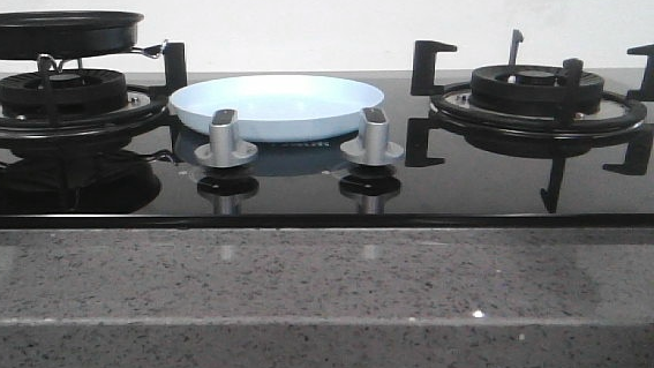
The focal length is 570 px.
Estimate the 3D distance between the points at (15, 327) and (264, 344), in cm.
10.3
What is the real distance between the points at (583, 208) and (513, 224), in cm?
62.8
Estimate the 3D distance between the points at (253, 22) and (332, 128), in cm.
40.0
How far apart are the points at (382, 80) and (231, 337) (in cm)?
61.8
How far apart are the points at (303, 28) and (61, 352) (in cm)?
62.5
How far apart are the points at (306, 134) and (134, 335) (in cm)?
23.2
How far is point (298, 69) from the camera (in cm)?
78.3
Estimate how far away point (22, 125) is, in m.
0.455
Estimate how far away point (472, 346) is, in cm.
23.5
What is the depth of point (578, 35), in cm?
76.4
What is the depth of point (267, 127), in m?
0.415
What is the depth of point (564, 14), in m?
0.753
